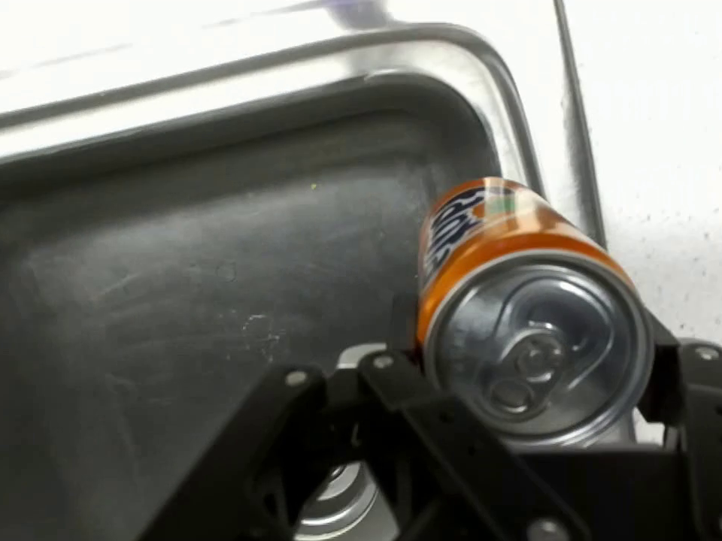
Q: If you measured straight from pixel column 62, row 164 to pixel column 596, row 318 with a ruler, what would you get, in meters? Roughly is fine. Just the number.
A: 0.33
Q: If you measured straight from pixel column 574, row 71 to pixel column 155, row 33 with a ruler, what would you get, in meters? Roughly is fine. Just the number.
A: 0.22
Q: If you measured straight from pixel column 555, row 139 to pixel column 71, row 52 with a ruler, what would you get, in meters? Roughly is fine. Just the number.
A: 0.25
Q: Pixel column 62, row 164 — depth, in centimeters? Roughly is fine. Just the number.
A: 35
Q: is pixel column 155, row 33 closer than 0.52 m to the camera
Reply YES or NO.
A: YES.
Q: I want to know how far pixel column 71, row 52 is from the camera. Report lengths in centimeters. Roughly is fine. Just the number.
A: 29
